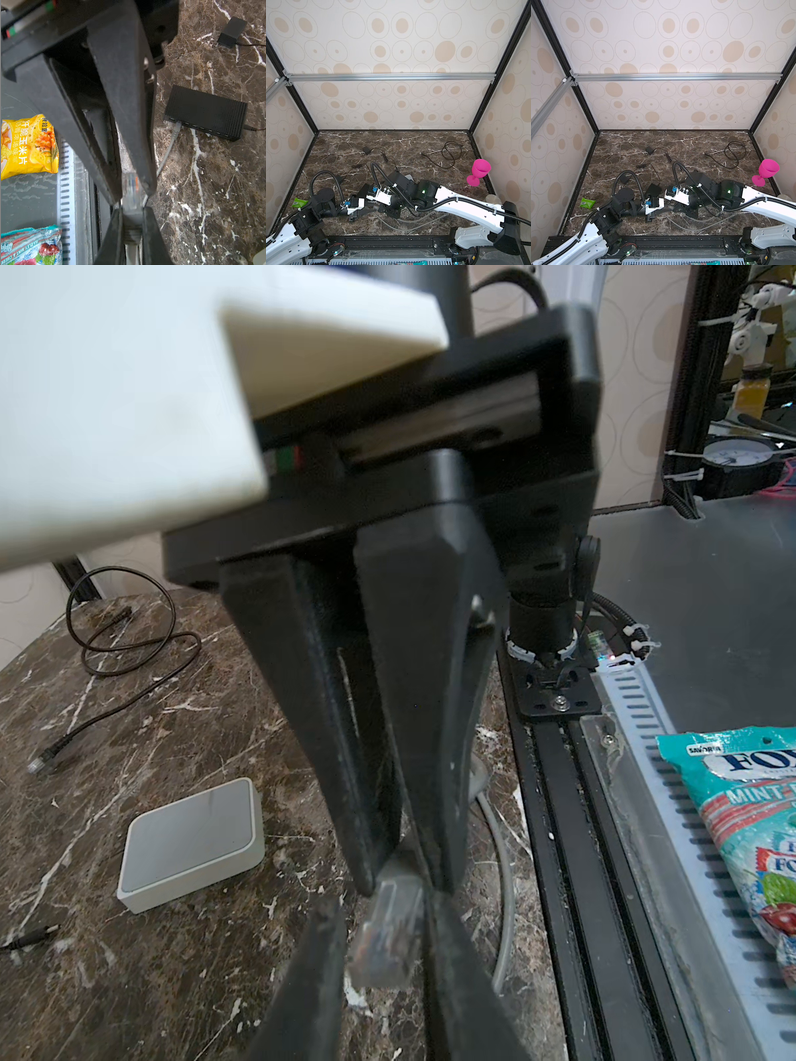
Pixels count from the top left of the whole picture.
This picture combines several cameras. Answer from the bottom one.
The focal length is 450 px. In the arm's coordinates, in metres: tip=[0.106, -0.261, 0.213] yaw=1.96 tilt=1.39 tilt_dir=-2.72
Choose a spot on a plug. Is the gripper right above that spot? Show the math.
Plug: pixel (387, 920)
Where the gripper would land: (378, 920)
Offset right in the picture ~ 0.003 m
Offset up in the picture ~ -0.001 m
Picture right, in the arm's axes = (cos(yaw), sin(yaw)) = (cos(1.96), sin(1.96)) = (-0.379, 0.925)
Picture up, in the arm's axes = (-sin(yaw), cos(yaw)) = (-0.925, -0.379)
Move = offset right * picture right + offset up * picture up = 0.003 * (-0.379, 0.925) + (-0.001) * (-0.925, -0.379) = (0.000, 0.003) m
New position = tip + move = (0.106, -0.261) + (0.000, 0.003) = (0.106, -0.258) m
Distance to move = sqrt(0.000**2 + 0.003**2) = 0.003 m
Lined up (within 0.02 m)? 0.003 < 0.02, so yes
